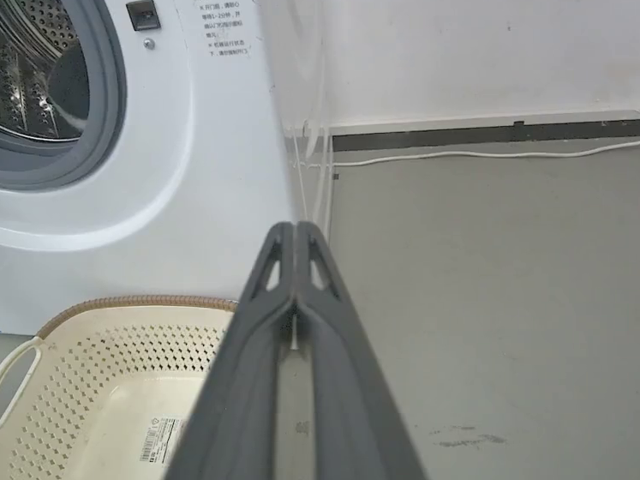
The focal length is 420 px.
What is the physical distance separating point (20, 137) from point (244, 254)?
336mm

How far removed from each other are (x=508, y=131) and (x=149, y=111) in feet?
2.529

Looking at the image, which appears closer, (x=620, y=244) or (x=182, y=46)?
(x=182, y=46)

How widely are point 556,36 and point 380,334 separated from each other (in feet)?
2.066

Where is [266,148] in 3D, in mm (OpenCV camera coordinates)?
(-48, -80, 359)

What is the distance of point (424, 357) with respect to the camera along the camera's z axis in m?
0.608

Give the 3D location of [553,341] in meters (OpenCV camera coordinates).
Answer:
(0.319, 0.138, 0.608)

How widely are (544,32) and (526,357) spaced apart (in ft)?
1.897

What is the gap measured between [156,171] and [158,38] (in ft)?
0.448

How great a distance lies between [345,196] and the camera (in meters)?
0.870

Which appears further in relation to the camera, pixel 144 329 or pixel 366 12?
pixel 366 12

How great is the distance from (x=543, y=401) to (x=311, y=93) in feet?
1.607

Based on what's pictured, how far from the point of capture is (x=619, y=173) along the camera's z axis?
0.829m

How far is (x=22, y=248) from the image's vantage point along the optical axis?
48.6 centimetres

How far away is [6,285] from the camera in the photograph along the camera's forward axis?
1.790 feet

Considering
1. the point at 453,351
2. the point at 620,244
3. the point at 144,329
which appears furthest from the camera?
the point at 620,244

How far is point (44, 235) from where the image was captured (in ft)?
1.600

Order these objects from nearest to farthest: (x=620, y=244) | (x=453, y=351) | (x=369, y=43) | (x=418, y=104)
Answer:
1. (x=453, y=351)
2. (x=620, y=244)
3. (x=369, y=43)
4. (x=418, y=104)

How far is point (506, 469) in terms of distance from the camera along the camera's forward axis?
1.648 ft

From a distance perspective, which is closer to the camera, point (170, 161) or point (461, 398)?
point (170, 161)

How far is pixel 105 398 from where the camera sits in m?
0.579

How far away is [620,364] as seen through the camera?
1.895ft

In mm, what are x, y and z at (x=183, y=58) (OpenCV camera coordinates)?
(-111, -148, 322)
